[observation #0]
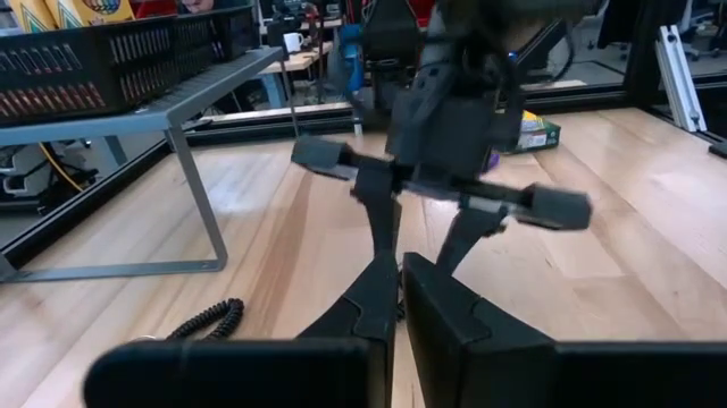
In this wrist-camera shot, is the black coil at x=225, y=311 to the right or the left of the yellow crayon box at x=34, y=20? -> right
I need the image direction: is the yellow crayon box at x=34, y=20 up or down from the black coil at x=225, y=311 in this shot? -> up
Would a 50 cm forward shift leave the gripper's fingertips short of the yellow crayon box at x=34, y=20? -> No
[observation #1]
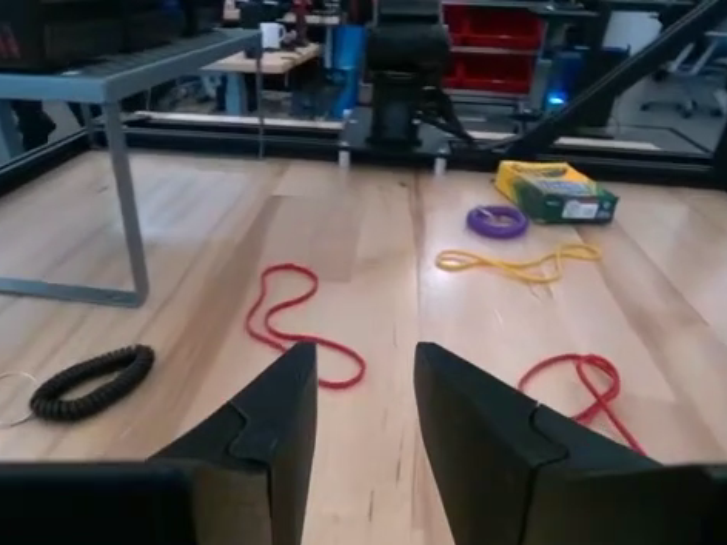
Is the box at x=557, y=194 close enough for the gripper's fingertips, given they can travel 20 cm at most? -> No
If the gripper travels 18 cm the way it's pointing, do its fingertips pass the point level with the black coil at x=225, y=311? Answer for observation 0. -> Yes
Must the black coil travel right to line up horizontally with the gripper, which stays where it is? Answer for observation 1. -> Yes
